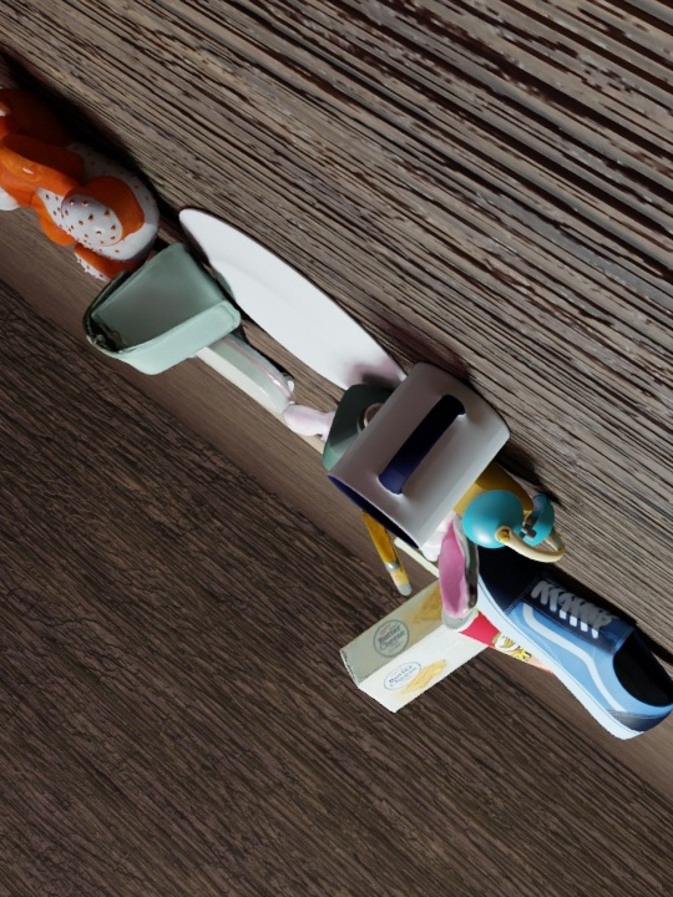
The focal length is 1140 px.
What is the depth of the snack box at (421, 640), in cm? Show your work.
Endpoints: (346, 671), (440, 601)
Real span: about 13.5 cm
Span in the image = sqrt((440 - 346)^2 + (671 - 601)^2) = 117 px
Depth = focal length * real span / span in the image = 1140 * 13.5 / 117 = 131.5 cm
